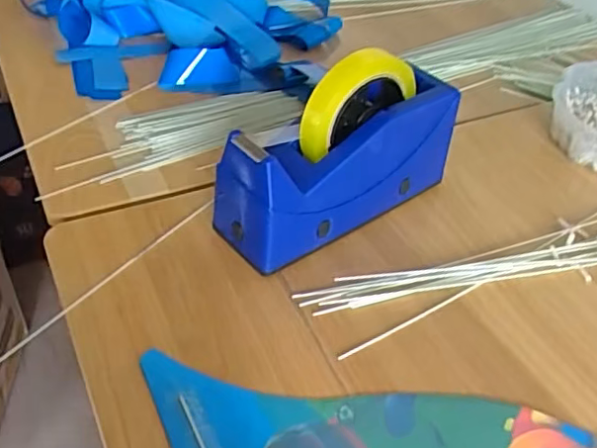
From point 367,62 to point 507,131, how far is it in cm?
26.9

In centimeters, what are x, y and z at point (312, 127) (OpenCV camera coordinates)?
(1.0, -6.9, 43.8)

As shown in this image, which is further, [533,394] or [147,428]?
[533,394]

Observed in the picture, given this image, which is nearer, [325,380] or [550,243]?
[325,380]

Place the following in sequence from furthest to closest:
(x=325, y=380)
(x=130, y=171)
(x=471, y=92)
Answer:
(x=471, y=92) → (x=130, y=171) → (x=325, y=380)

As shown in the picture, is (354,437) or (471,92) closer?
(354,437)

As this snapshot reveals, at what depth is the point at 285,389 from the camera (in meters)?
0.387

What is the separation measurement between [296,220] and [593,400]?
0.756 ft

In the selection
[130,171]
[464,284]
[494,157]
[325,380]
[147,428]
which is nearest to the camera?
[147,428]

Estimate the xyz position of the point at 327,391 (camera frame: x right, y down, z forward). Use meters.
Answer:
(0.018, 0.106, 0.389)

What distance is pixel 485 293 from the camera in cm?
46.2

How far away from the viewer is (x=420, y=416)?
37.7cm

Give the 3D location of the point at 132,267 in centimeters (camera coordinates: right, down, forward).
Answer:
(-12.2, 3.2, 45.2)

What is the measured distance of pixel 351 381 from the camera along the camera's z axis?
39.5cm

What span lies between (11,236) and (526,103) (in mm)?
875

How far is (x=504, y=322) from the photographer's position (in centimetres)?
44.5

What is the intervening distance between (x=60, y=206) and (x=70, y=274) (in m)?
0.080

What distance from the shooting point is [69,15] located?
0.731 meters

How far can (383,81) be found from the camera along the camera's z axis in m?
0.479

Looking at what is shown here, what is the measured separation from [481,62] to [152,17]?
397 millimetres

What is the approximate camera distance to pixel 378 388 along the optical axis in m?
0.391

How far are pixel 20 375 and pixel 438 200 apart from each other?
2.402ft

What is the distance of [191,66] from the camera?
0.622 m
